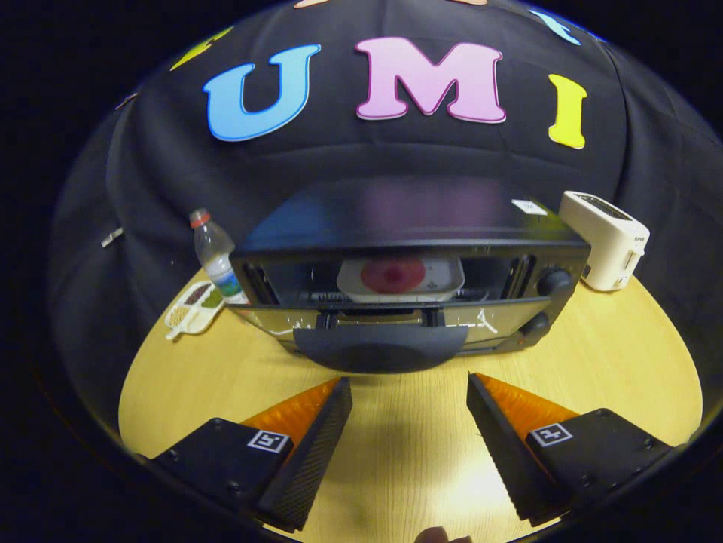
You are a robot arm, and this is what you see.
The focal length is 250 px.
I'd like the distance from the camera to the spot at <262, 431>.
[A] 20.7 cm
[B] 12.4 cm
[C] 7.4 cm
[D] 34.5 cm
[C] 7.4 cm
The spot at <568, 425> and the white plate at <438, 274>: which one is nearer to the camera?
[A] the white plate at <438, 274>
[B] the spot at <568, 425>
[B] the spot at <568, 425>
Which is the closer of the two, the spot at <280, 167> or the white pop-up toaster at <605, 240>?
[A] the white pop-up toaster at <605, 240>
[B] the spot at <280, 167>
[A] the white pop-up toaster at <605, 240>
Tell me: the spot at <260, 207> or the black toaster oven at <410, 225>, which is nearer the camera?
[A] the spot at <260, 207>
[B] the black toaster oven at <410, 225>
[B] the black toaster oven at <410, 225>
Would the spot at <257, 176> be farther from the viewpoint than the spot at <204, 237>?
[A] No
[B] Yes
[B] Yes
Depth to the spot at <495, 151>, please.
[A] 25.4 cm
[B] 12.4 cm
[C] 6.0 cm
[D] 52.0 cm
[D] 52.0 cm
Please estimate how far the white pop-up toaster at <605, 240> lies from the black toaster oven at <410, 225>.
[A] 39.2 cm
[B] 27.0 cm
[A] 39.2 cm
